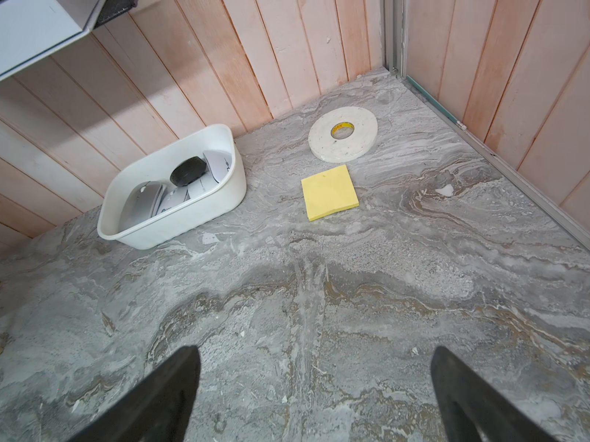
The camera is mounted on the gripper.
Relative to the end effector, the storage box at (197,210) falls on the left.
Depth-wise, along the approach, the storage box at (197,210) lies in front of the fingers by 296 mm.
